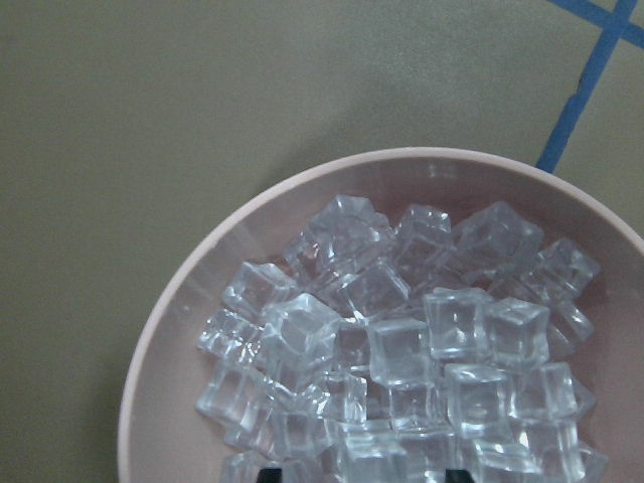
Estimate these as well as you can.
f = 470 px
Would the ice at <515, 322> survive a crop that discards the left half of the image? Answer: yes
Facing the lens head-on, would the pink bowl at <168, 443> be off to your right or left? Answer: right
